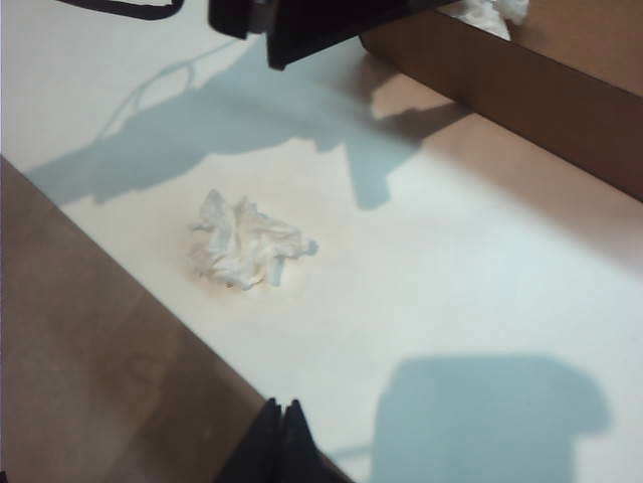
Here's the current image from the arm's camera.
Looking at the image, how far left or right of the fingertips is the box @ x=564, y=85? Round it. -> right: 10 cm
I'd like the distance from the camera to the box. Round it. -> approximately 18 cm
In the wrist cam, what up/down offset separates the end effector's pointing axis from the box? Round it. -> up: 4 cm
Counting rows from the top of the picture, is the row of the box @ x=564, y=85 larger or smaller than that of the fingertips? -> smaller
